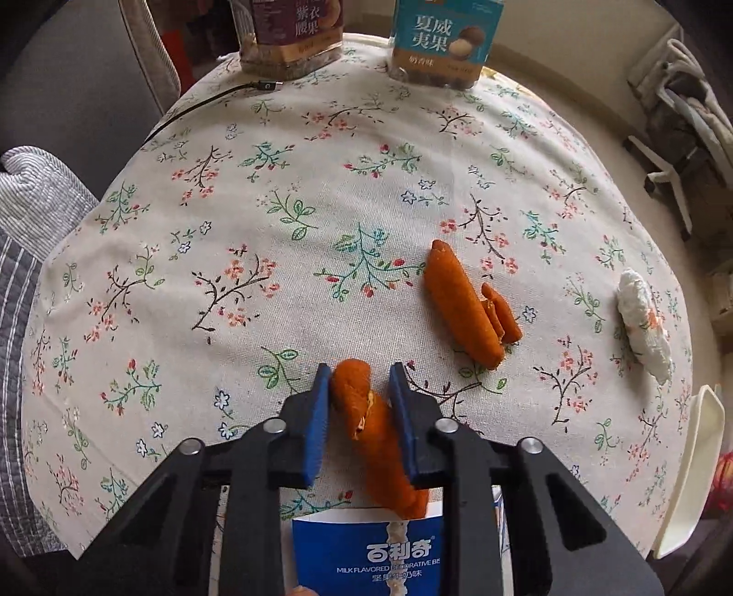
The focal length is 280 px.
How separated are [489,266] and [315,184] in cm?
11.4

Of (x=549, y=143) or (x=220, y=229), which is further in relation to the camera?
(x=549, y=143)

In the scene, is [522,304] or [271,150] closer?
[522,304]

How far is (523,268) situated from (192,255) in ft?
0.649

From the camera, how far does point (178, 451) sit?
0.062 meters

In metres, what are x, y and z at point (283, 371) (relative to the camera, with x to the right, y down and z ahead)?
(-0.036, 0.031, 0.125)

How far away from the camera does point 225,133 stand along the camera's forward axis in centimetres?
17.9

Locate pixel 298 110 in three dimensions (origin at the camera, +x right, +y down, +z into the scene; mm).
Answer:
(-50, -156, 185)

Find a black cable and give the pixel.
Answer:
(206, 103)

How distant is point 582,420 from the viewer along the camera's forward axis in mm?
119

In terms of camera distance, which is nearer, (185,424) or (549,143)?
(185,424)

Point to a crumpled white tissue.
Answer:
(644, 328)

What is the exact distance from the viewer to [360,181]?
16.3 cm

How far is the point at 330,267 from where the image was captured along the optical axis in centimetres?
14.4

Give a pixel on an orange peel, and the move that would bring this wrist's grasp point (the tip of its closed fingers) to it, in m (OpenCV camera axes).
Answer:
[374, 426], offset (0.005, 0.012, -0.029)

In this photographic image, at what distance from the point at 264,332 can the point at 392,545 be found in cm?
11.4

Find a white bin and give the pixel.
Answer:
(691, 467)

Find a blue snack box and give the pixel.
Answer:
(371, 550)

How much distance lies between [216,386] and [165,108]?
37.0cm

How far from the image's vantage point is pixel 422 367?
5.08 inches

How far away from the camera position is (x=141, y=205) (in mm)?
155

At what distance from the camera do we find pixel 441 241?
0.144 meters
